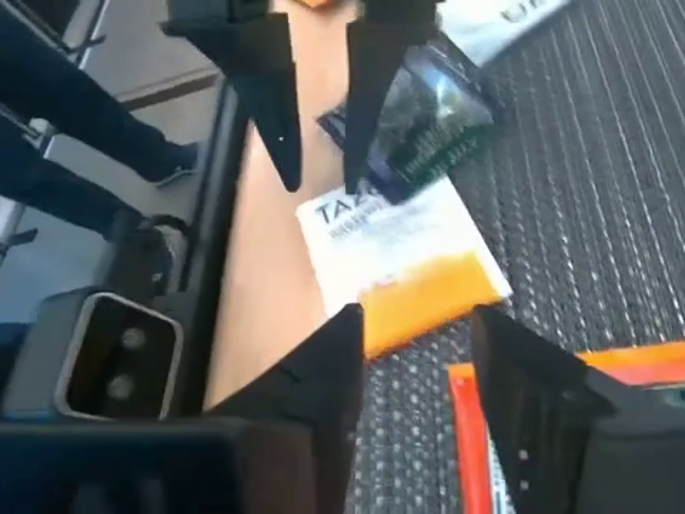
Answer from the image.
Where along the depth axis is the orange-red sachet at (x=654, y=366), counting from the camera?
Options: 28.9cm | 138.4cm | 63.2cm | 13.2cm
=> 13.2cm
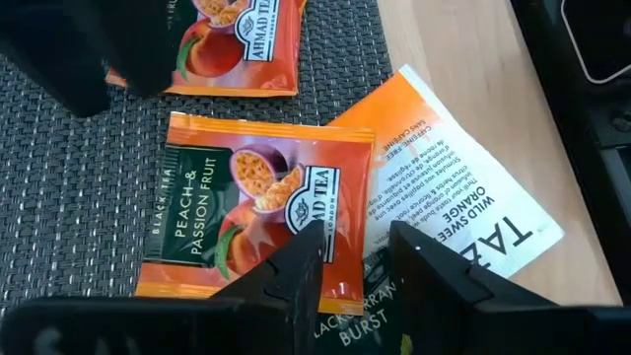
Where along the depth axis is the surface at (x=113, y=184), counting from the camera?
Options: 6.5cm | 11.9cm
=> 11.9cm
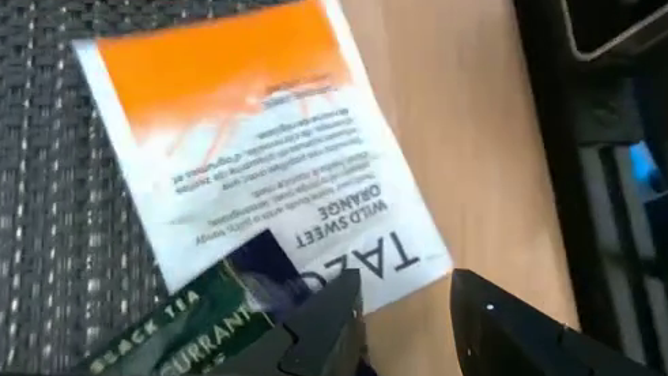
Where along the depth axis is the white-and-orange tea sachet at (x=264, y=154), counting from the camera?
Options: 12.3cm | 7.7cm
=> 12.3cm
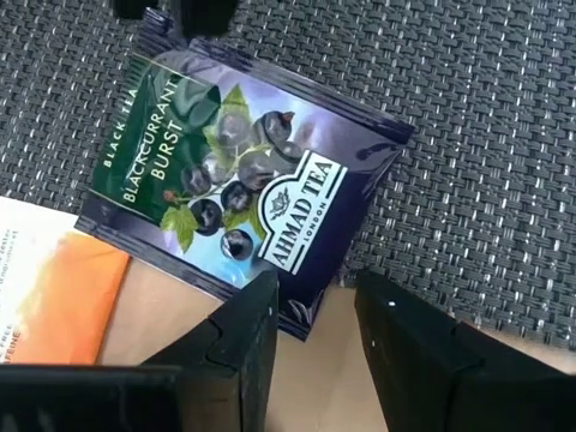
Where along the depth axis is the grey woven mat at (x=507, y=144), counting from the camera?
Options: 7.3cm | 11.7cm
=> 11.7cm
